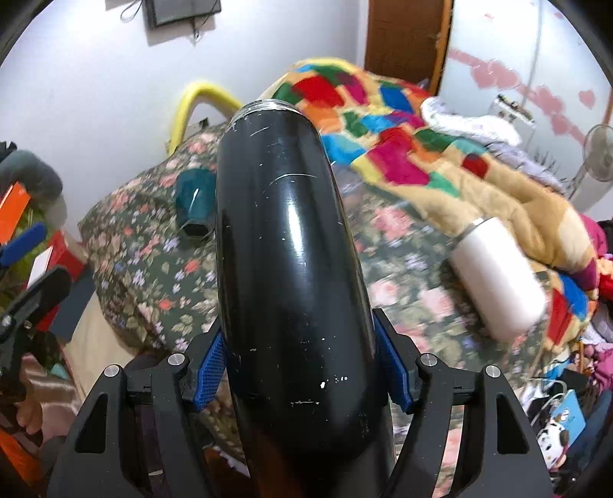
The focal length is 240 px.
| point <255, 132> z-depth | 92 millimeters |
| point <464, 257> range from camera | 216 millimeters |
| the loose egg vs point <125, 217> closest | can't see any loose egg |
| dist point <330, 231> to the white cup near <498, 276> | 218 millimeters |
